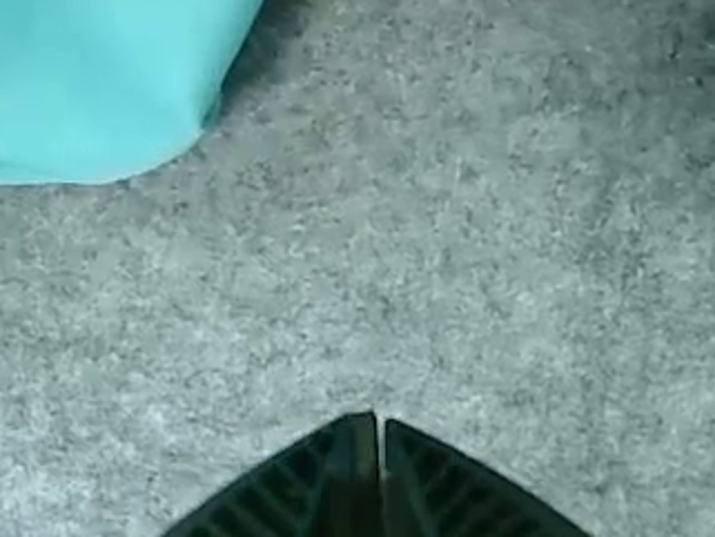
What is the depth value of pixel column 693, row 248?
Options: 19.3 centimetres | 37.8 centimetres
19.3 centimetres

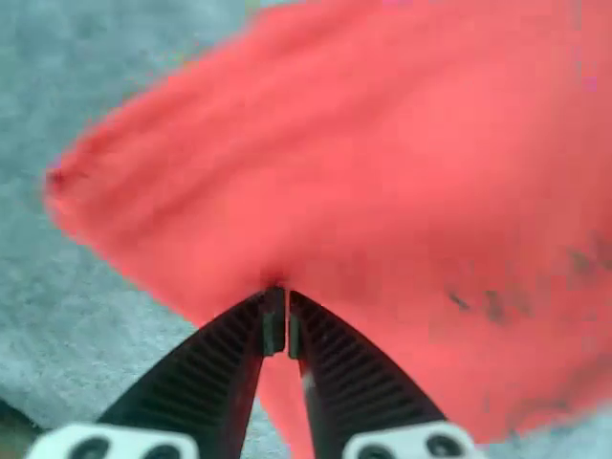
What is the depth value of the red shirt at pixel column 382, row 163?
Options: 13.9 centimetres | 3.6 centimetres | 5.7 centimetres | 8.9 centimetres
13.9 centimetres

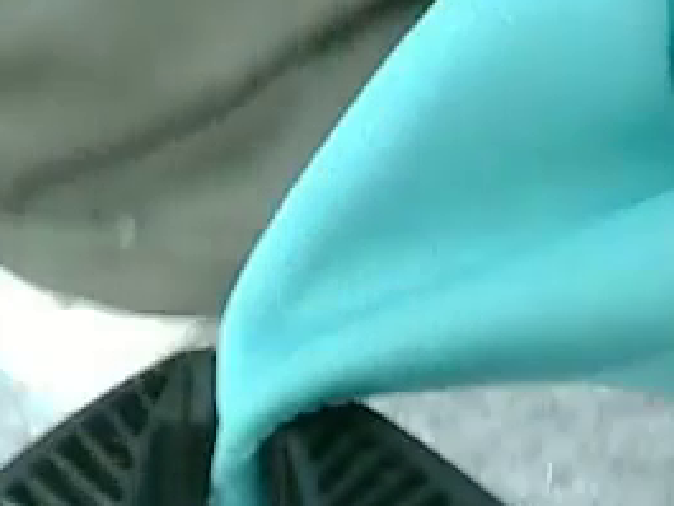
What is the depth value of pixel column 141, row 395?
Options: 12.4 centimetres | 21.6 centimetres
12.4 centimetres

